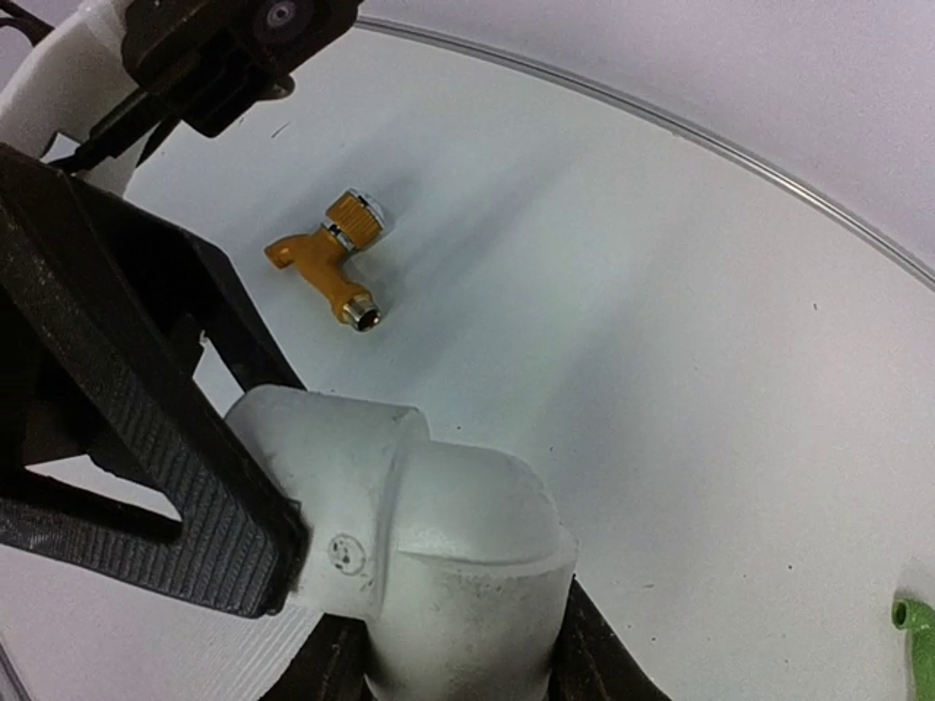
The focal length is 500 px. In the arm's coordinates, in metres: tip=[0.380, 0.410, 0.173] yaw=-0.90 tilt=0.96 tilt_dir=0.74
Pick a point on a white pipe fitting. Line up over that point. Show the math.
White pipe fitting: at (443, 546)
Where the gripper would land: (467, 602)
Offset right in the image ≈ 0.000 m
Offset up in the image ≈ 0.009 m
Image right, in the arm's axes = (cos(yaw), sin(yaw)) = (cos(-0.90), sin(-0.90)) = (0.622, -0.783)
Image up, in the arm's axes = (-sin(yaw), cos(yaw)) = (0.783, 0.622)
Move = offset right · image right + offset up · image up = 0.000 · (0.622, -0.783) + 0.009 · (0.783, 0.622) = (0.007, 0.006) m
Goal = tip + move = (0.380, 0.410) + (0.007, 0.006) = (0.387, 0.416) m
Distance to move = √(0.007² + 0.006²) = 0.009 m
Lined up before moving (within 0.02 m)? 0.009 < 0.02, so yes
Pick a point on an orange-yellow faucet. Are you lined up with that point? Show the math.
Orange-yellow faucet: at (352, 227)
Where the gripper would land: (467, 602)
Offset right in the image ≈ -0.086 m
Offset up in the image ≈ 0.232 m
Image right, in the arm's axes = (cos(yaw), sin(yaw)) = (cos(-0.90), sin(-0.90)) = (0.622, -0.783)
Image up, in the arm's axes = (-sin(yaw), cos(yaw)) = (0.783, 0.622)
Move = offset right · image right + offset up · image up = -0.086 · (0.622, -0.783) + 0.232 · (0.783, 0.622) = (0.128, 0.212) m
Goal = tip + move = (0.380, 0.410) + (0.128, 0.212) = (0.508, 0.622) m
Distance to move = √(0.128² + 0.212²) = 0.248 m
Lined up (within 0.02 m)? 0.248 ≥ 0.02, so no
